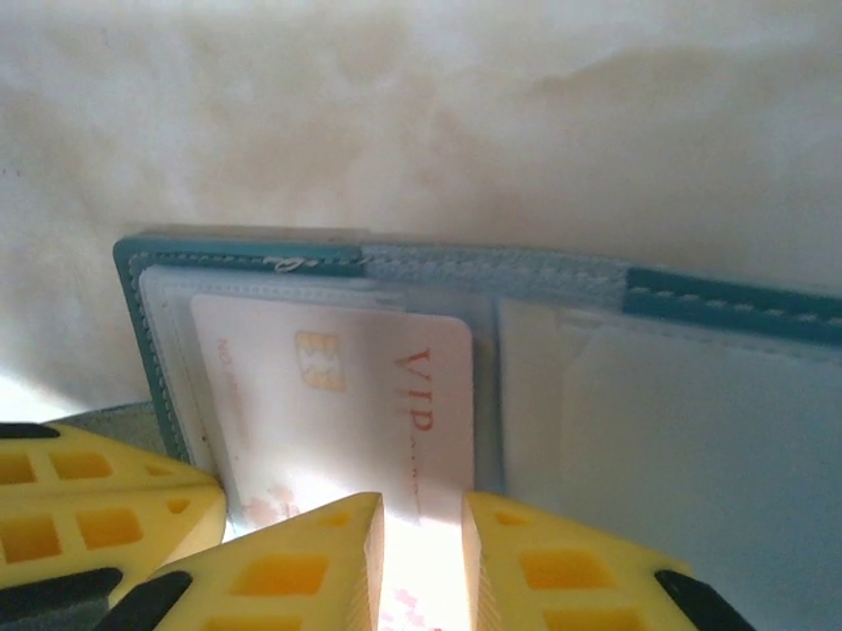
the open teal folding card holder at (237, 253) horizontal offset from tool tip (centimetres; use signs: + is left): 3.5
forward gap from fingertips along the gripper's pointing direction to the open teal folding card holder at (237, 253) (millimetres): 25
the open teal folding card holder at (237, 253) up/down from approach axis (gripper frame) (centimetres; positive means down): -4.2
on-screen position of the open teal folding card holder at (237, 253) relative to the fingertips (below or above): above
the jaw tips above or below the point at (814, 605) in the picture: above
